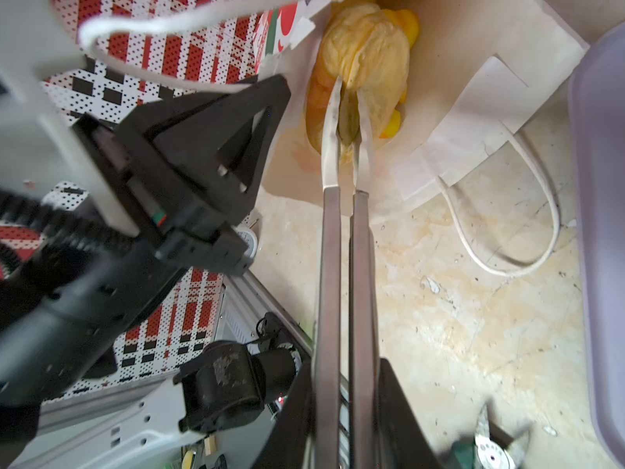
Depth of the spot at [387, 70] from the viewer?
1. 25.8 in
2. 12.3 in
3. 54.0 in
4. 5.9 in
4.
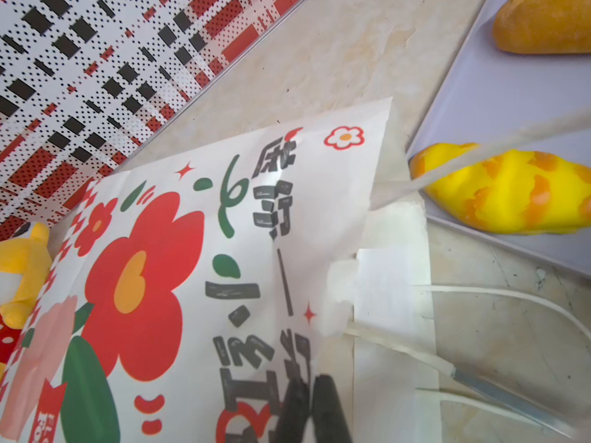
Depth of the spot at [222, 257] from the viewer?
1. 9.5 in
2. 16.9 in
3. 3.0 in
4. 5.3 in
4.
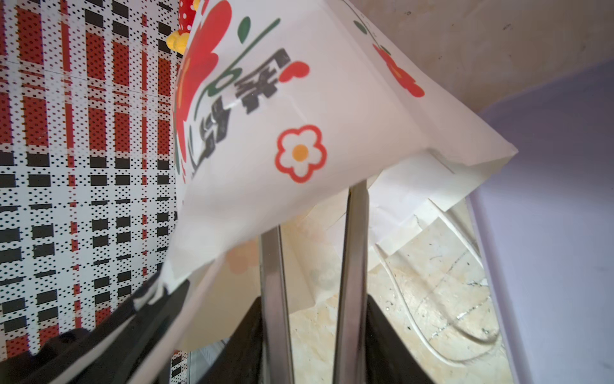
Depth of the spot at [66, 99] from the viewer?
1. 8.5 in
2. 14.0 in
2.
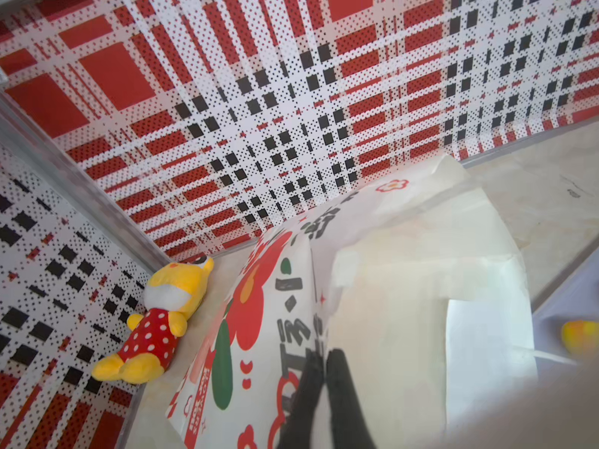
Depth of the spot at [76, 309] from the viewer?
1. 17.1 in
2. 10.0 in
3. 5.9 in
1.
